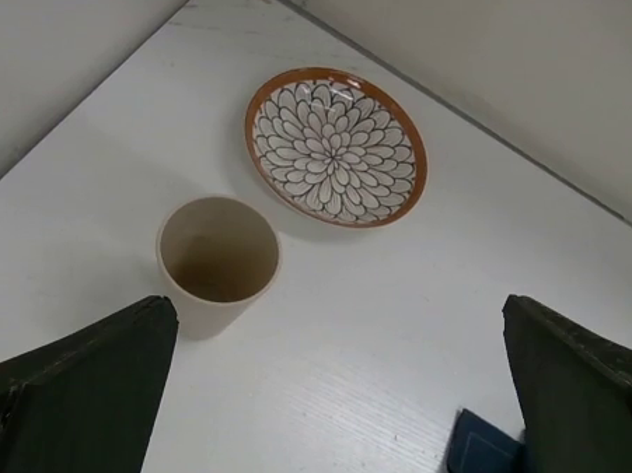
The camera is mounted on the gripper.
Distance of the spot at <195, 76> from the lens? 24.2 in
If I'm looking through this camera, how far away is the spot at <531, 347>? 4.9 in
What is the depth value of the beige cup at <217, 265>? 18.9 in
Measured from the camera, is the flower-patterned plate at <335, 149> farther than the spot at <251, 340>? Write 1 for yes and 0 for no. 1
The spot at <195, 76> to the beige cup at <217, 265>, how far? 9.7 in
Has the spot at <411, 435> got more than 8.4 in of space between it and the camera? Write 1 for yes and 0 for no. 1
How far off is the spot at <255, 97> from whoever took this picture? 23.0 in
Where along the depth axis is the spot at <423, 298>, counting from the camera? 22.6 in
